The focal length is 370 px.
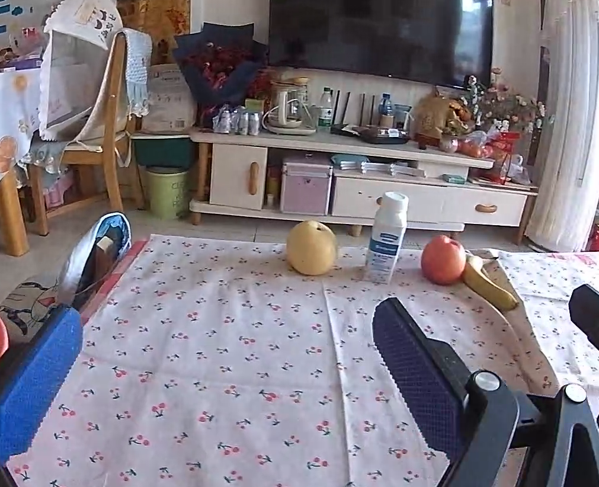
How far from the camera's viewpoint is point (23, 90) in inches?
38.61

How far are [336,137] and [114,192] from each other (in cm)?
103.5

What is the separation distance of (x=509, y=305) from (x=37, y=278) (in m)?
0.99

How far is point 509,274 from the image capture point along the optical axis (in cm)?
62.0

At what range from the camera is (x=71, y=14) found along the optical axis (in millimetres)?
923

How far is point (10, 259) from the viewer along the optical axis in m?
1.17

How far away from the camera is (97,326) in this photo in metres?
0.38

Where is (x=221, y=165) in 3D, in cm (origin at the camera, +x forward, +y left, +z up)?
(155.0, 34.2, 34.3)

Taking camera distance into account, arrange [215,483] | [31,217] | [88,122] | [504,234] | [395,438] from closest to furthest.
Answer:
[215,483] → [395,438] → [88,122] → [31,217] → [504,234]

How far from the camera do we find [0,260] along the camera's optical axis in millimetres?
1143

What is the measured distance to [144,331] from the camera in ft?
1.30

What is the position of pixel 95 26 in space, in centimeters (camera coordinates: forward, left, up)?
(102.1, 73.7, 81.0)

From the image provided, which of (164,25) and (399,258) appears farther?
(164,25)

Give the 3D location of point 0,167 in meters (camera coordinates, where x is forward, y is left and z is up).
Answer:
(1.008, 1.120, 0.264)

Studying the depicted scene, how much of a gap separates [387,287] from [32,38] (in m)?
1.65

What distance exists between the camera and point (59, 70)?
3.698 feet

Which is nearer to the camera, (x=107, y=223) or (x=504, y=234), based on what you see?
(x=107, y=223)

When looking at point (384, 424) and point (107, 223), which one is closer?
point (384, 424)

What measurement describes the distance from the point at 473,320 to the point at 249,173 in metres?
1.25

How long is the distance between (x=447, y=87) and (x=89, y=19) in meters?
1.74

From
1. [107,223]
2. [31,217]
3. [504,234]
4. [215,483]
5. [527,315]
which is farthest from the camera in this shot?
[504,234]

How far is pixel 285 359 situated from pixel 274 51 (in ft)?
5.13

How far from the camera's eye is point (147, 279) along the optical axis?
0.49 metres
